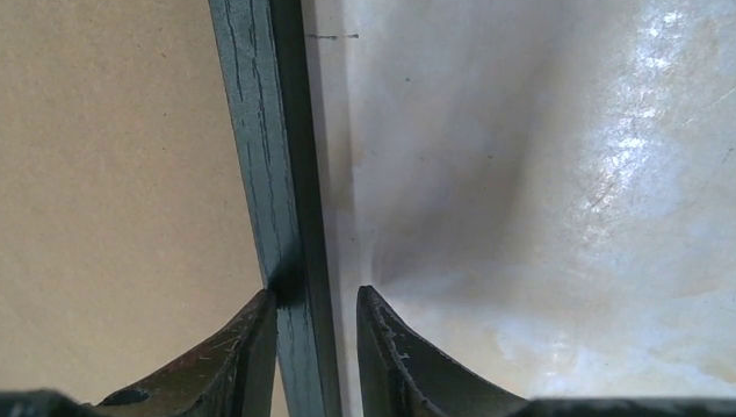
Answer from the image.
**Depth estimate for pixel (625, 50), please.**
It's roughly 10.2 cm from the lens.

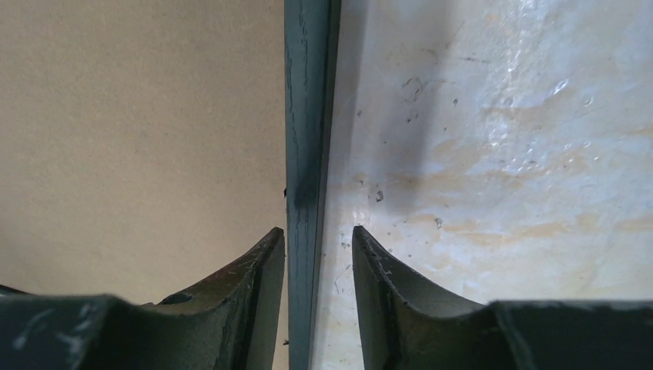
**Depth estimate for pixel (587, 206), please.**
It's roughly 13.1 cm from the lens.

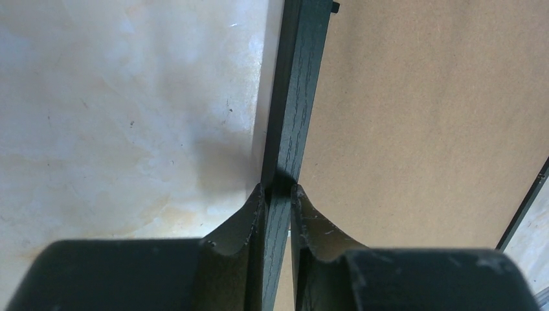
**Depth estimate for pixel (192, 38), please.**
It's roughly 11.0 cm from the lens.

